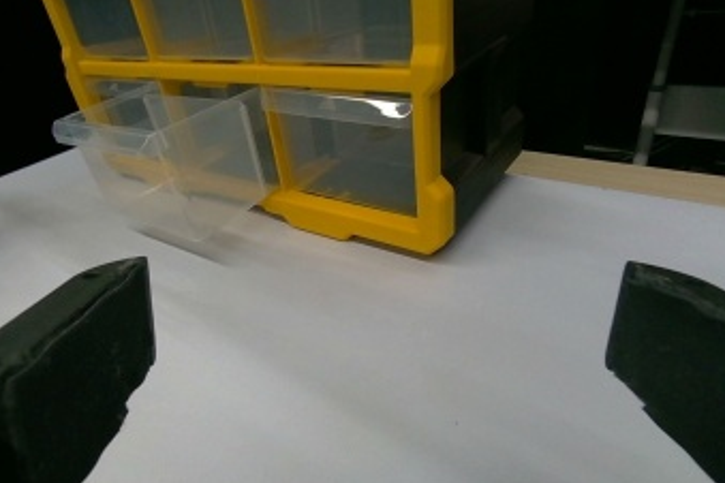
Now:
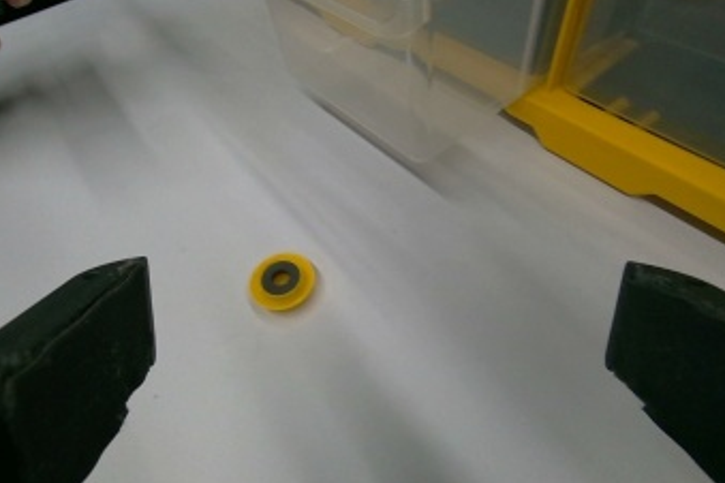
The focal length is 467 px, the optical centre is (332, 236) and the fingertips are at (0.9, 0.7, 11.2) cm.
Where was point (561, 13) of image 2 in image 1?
[271, 150]
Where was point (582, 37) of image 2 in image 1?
[292, 160]
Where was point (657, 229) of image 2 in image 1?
[359, 255]
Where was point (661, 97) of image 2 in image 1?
[350, 183]
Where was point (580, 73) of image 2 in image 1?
[302, 179]
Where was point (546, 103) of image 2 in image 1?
[284, 198]
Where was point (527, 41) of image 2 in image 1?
[255, 166]
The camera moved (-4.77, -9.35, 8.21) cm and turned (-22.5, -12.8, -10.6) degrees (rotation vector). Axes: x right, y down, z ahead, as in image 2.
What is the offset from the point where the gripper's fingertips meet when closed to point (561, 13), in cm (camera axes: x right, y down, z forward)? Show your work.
In image 1: (271, 150)
Lens distortion: small
Without the rotation = (271, 150) rotated by (22.5, 12.8, 10.6) degrees = (414, -68)
Parallax in x = 414 − 561 = -147 px
Pixels from centre = 414 − 332 = 82 px
Depth = (focal length × move right − pixels from centre × move ahead) / parallax = (467 × (-4.77) − 82 × 8.21) / (-147) = (-2227.59 − 673.22) / (-147) = -2900.81 / (-147) = 19.7 cm
Right of the camera = (x − centre x) × depth / focal length = (561 − 332) × 19.7 / 467 = 9.7 cm
Down from the camera = (y − centre y) × depth / focal length = (13 − 236) × 19.7 / 467 = -9.4 cm
From the fingertips = (right, down, depth) − fingertips = (9.7, -9.4, 19.7) − (0.9, 0.7, 11.2) = (8.8, -10.1, 8.5) cm
Between the fingers? no
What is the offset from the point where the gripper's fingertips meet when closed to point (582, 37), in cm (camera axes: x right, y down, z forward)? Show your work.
In image 1: (292, 160)
Lens distortion: small
Without the rotation = (292, 160) rotated by (22.5, 12.8, 10.6) degrees = (436, -51)
Parallax in x = 436 − 582 = -146 px
Pixels from centre = 436 − 332 = 104 px
Depth = (focal length × move right − pixels from centre × move ahead) / parallax = (467 × (-4.77) − 104 × 8.21) / (-146) = (-2227.59 − 853.84) / (-146) = -3081.43 / (-146) = 21.1 cm
Right of the camera ≈ 11.4 cm
Down from the camera ≈ -9.1 cm
From the fingertips = (right, down, depth) − fingertips = (11.4, -9.1, 21.1) − (0.9, 0.7, 11.2) = (10.5, -9.8, 9.9) cm
Between the fingers? no
